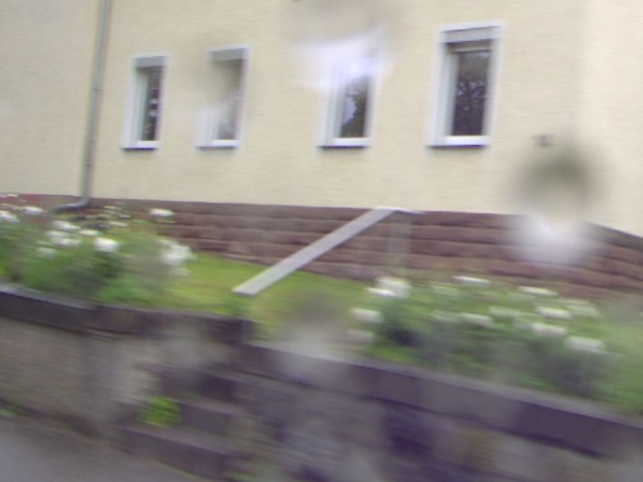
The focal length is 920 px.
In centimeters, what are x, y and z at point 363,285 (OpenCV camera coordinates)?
(56, 54, 1173)

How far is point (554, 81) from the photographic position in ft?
34.9

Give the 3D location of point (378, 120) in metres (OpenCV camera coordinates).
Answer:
(0.79, -1.56, 12.44)

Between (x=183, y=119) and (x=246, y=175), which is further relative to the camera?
(x=183, y=119)

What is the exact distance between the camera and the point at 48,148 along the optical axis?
17.2m

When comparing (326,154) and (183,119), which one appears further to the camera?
(183,119)

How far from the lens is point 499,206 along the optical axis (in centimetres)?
1102

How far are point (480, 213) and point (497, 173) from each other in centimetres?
51

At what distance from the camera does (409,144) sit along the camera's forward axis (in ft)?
39.5

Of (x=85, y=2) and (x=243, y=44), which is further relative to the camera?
(x=85, y=2)

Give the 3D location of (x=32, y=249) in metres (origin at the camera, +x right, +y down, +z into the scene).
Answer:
(-2.10, 0.07, 7.31)

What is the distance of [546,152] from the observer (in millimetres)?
10647

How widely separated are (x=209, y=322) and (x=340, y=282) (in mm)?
5288

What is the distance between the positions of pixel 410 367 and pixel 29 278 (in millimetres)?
3242

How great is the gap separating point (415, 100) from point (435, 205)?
139 cm

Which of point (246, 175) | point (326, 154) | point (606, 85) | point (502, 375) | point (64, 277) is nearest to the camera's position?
point (502, 375)

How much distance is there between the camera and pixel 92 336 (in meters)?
6.23

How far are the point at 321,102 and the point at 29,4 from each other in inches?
296

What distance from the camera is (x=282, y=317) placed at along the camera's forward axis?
24.9 ft

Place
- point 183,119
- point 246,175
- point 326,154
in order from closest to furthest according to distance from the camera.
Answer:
point 326,154, point 246,175, point 183,119

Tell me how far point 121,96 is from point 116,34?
3.66ft

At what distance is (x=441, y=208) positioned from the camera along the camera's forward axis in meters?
11.6

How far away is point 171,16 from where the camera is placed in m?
15.6
